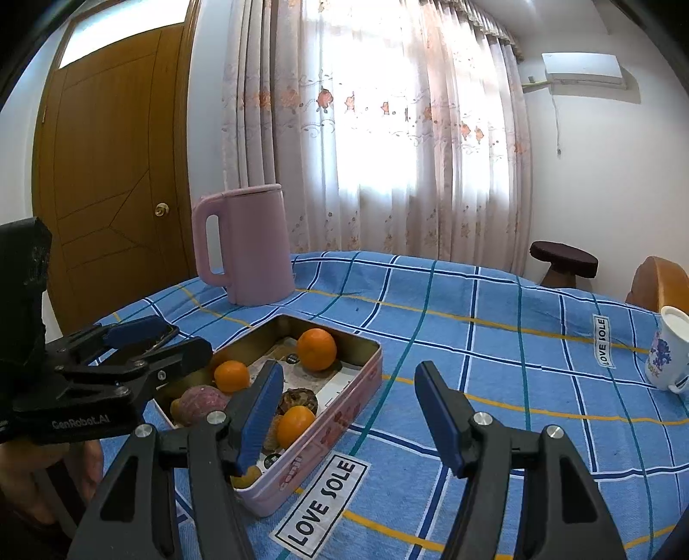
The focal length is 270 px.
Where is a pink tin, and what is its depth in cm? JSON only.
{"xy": [345, 393], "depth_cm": 20.7}
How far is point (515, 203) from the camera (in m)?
1.763
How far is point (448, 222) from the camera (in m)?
1.477
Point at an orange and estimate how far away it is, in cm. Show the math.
Location: (317, 350)
Edge pixels: (308, 330), (325, 369)
Size in pixels = sqrt((325 - 308)^2 + (369 - 330)^2) = 43 px
Physical size ≈ 4.7 cm
Distance from the camera = focal length * physical size / size in pixels = 270 * 4.7 / 43 = 29.5 cm
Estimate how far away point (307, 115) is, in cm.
94.0
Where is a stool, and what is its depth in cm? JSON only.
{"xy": [568, 261], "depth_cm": 138.3}
